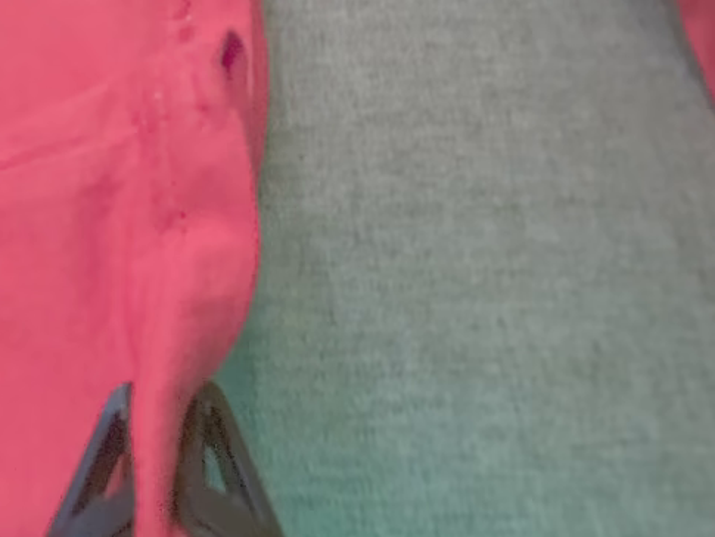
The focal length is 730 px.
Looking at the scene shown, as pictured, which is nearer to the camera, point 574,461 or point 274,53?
point 574,461

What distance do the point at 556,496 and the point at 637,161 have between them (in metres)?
0.064

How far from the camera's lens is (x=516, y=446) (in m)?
0.127

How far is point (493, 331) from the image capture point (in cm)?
13.4

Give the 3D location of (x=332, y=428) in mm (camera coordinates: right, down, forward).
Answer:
(-4, 27, 123)

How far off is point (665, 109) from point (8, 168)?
0.123m

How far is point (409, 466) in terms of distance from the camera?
0.123m

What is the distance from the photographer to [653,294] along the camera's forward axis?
5.57 inches

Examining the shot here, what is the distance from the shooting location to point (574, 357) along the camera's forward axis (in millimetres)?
134

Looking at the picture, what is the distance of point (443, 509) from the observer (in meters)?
0.121

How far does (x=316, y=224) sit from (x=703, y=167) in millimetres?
71

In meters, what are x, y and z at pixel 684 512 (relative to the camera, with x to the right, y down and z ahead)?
(0.050, 0.039, 0.127)

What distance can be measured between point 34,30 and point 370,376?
0.099 metres

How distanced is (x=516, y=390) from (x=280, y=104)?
6.8 cm

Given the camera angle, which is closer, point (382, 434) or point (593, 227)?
point (382, 434)

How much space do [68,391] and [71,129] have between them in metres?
0.050

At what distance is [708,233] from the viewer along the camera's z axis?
0.148 meters

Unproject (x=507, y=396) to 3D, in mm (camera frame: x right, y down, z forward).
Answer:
(24, 21, 130)

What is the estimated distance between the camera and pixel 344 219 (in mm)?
138

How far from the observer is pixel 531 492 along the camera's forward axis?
12.5 cm

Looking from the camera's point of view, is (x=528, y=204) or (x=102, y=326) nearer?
(x=102, y=326)
